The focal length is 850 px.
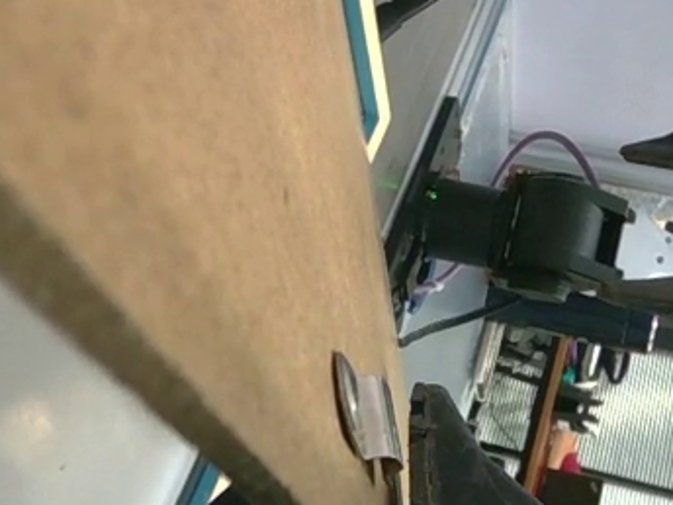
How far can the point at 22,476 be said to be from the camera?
0.273 meters

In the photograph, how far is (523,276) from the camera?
59.8 centimetres

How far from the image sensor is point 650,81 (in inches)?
34.14

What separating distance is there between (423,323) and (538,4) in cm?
35.2

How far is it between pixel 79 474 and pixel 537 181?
0.405 meters

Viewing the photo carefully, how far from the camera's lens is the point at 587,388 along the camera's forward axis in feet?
9.536

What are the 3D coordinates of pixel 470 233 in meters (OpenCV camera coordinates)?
(0.101, -0.013, 0.622)

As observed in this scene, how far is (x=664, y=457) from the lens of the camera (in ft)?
12.520

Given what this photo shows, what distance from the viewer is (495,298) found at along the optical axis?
3.359ft

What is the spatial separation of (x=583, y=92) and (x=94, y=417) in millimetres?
744

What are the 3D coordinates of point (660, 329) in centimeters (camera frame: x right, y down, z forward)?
(40.6, 9.7, 102.0)

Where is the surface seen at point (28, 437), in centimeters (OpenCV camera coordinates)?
(-9.5, 5.8, 27.2)

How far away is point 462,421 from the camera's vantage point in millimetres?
114

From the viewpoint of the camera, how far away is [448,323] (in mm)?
748

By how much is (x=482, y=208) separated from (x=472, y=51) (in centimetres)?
17.8

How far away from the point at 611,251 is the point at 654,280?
0.729 ft

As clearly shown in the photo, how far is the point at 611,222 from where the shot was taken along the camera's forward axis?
59.0 centimetres
